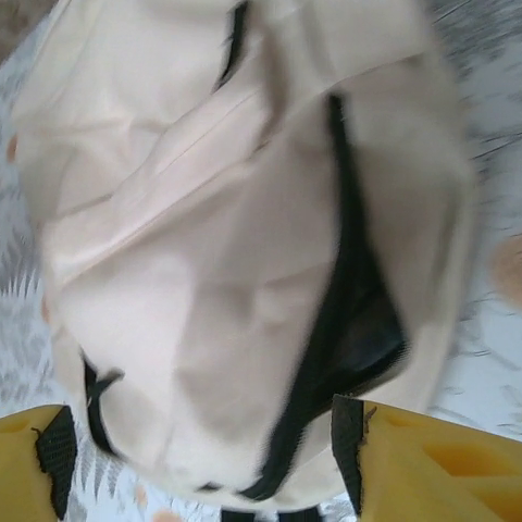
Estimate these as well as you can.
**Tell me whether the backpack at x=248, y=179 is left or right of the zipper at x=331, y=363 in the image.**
Left

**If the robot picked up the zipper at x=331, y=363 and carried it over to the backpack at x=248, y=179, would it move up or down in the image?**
Up

